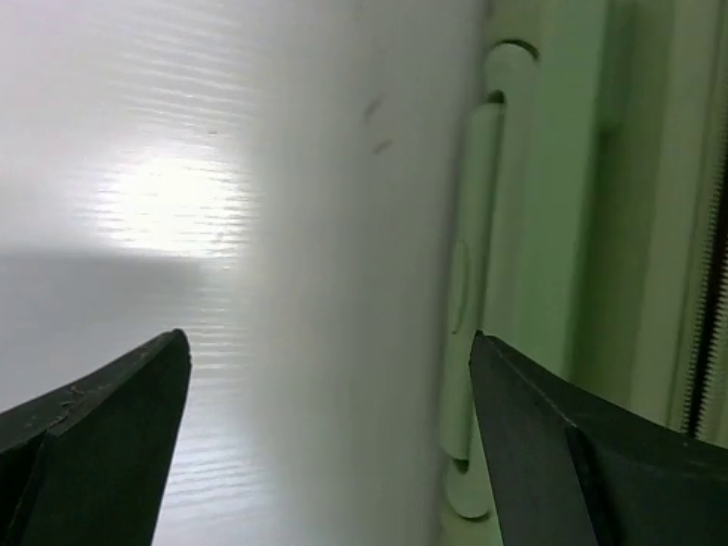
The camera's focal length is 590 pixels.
### Find the real distance, not the image one, between the spot at (96, 143) and the spot at (367, 390). No need to be exact.
Going straight from the spot at (96, 143) to the spot at (367, 390) covers 6 inches.

### Order the spot at (263, 145) and the spot at (581, 76) by distance to the camera: which is closest?
Of the spot at (263, 145) and the spot at (581, 76), nearest the camera position is the spot at (581, 76).

### Kindly provide the distance between the spot at (206, 82) and the spot at (581, 76). No need to be exact.
The direct distance between the spot at (206, 82) and the spot at (581, 76) works out to 5 inches.

### Depth reading at the spot at (96, 143)? No need to be exact.
From the lens, the spot at (96, 143) is about 8 inches away.

### Which of the spot at (567, 425) and the spot at (206, 82) is at the front, depth-wise?
Comparing the spot at (567, 425) with the spot at (206, 82), the nearer to the camera is the spot at (567, 425).

